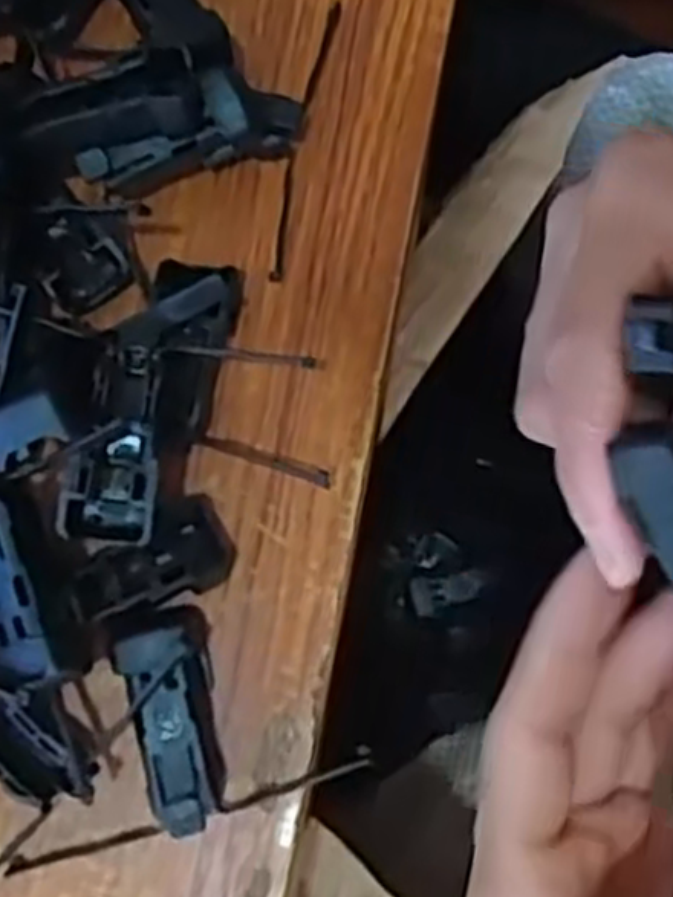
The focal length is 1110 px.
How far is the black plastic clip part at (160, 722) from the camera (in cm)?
26.0
